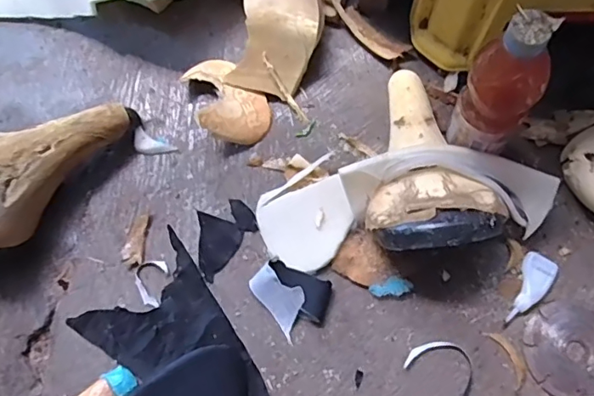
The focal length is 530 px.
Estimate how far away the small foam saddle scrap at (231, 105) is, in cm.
62.9
